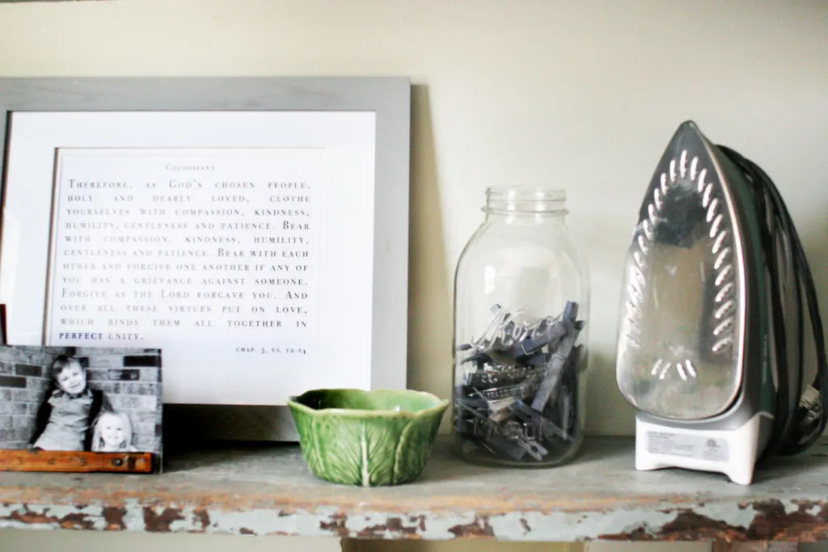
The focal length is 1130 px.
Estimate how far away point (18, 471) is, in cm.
99.0
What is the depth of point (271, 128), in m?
1.139
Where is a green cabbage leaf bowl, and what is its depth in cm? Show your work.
Location: (367, 434)
Edges: (297, 430), (437, 434)
Span in pixels = √((437 - 297)² + (434 - 430)²) = 140 px
Physical span ≈ 11.7 cm
Distance from the camera = focal length × physical span / span in pixels = 1130 × 11.7 / 140 = 94.4 cm
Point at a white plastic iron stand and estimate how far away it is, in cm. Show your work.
Location: (699, 449)
Edges: (635, 446), (758, 451)
Span in pixels = √((758 - 635)² + (451 - 446)²) = 123 px
Physical span ≈ 10.6 cm
Distance from the camera = focal length × physical span / span in pixels = 1130 × 10.6 / 123 = 97.4 cm
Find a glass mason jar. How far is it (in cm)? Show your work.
Location: (520, 334)
Edges: (515, 465), (525, 190)
Span in pixels = √((525 - 515)² + (465 - 190)²) = 275 px
Physical span ≈ 26.0 cm
Distance from the camera = focal length × physical span / span in pixels = 1130 × 26.0 / 275 = 106.8 cm
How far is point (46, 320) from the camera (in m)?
1.132
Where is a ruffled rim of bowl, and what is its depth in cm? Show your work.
Location: (370, 412)
Edges: (287, 402), (448, 404)
Span in pixels = √((448 - 287)² + (404 - 402)²) = 161 px
Physical span ≈ 13.5 cm
Distance from the camera = focal length × physical span / span in pixels = 1130 × 13.5 / 161 = 94.8 cm
